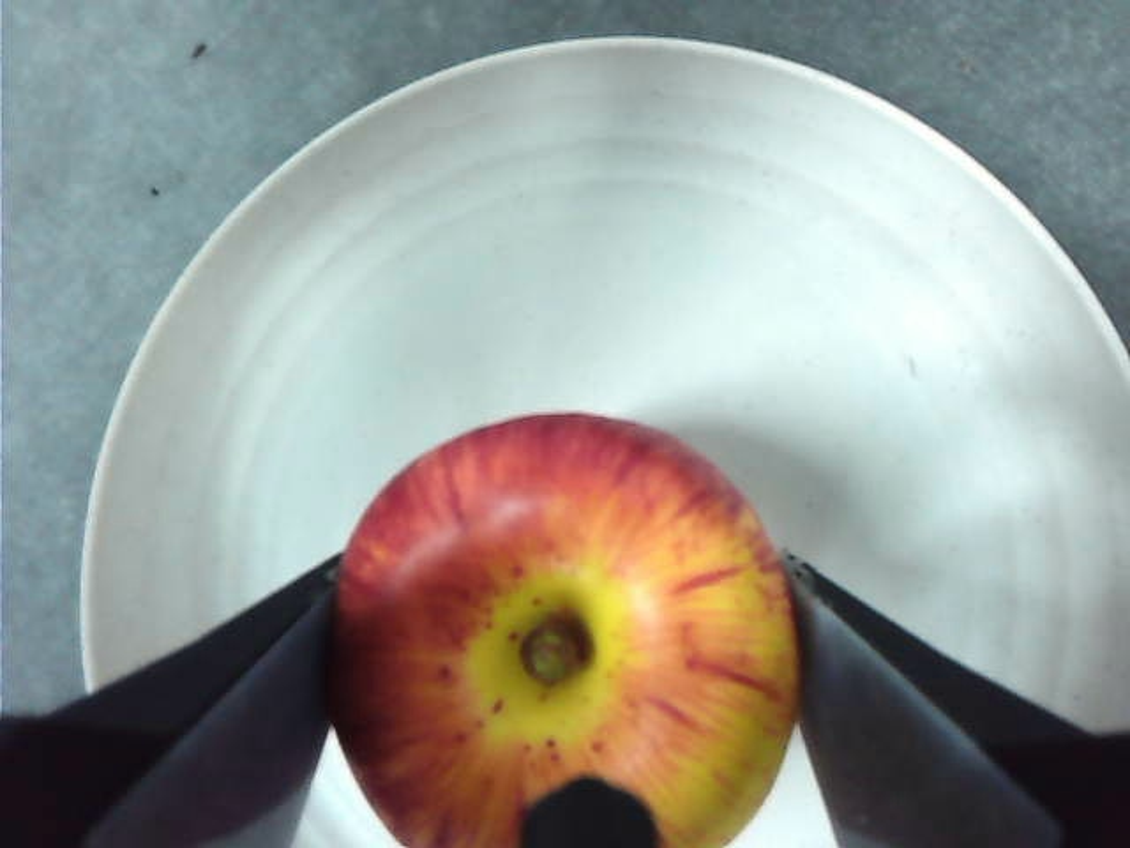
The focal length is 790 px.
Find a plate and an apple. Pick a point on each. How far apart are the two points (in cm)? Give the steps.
Plate: at (703, 242), depth ≈ 16.5 cm
Apple: at (562, 610), depth ≈ 10.4 cm
Offset in the image plane ≈ 6.8 cm
Depth offset = 16.5 - 10.4 = 6.1 cm
Straight-line distance = √(offset in the image plane² + depth offset²) = √(6.8² + 6.1²) = 9.1 cm
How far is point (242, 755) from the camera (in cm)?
9.2
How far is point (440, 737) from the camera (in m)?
0.100
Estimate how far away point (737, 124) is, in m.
0.157
